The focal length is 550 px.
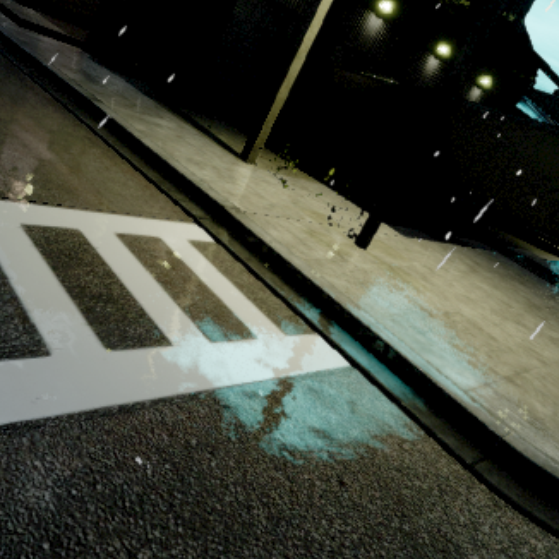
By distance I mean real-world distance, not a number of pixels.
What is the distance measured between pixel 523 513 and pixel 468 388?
1.35 m

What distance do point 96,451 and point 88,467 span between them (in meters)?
0.13

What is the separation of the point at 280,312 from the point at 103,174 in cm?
325

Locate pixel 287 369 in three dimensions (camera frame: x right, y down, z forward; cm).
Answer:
(4, 78, 507)

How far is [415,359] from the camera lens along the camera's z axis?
5.92 metres

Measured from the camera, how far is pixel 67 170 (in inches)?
266

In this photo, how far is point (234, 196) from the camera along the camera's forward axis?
8.32m

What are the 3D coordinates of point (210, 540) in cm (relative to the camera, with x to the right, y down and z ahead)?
(-39, 137, 308)

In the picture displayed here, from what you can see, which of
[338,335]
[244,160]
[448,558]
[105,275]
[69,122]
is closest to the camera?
[448,558]

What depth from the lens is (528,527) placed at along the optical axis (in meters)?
4.77

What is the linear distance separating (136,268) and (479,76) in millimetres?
26274

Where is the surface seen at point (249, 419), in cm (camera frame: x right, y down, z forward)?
(-24, 100, 417)

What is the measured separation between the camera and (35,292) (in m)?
4.19

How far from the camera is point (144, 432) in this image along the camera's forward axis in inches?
138

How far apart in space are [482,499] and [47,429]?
136 inches

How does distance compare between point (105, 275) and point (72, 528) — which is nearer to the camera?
point (72, 528)

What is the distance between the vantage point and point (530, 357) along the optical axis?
8.06 meters

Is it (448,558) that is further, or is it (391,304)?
(391,304)

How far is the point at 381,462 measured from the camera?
14.9 ft

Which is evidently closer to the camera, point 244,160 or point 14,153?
point 14,153

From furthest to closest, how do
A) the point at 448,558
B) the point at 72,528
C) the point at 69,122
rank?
1. the point at 69,122
2. the point at 448,558
3. the point at 72,528

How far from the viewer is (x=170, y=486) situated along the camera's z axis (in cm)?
326

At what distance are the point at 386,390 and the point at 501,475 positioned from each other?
3.75 ft
